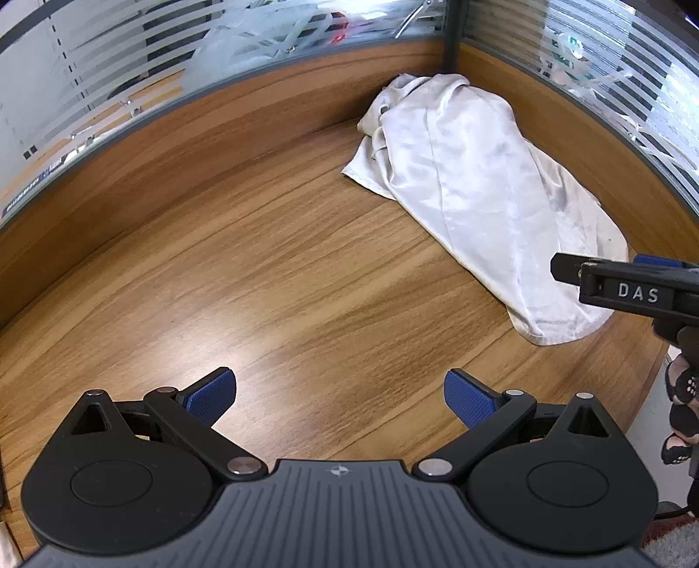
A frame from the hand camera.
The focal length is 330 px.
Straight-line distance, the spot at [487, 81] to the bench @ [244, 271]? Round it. 0.50 m.
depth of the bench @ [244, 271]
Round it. 0.35 m.
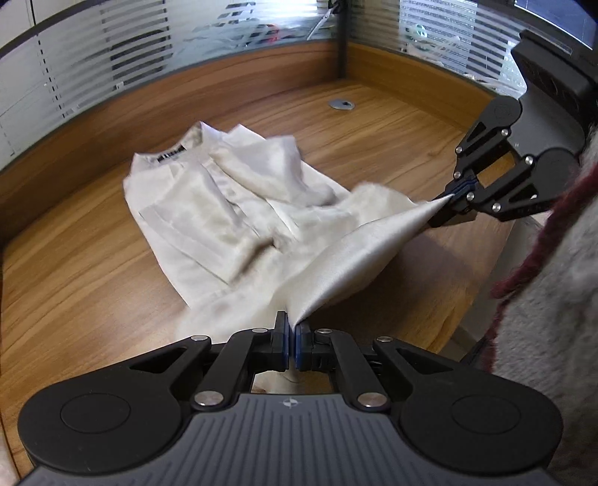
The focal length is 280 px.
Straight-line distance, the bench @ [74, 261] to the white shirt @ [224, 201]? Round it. 0.25 m.
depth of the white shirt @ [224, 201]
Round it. 0.33 m.
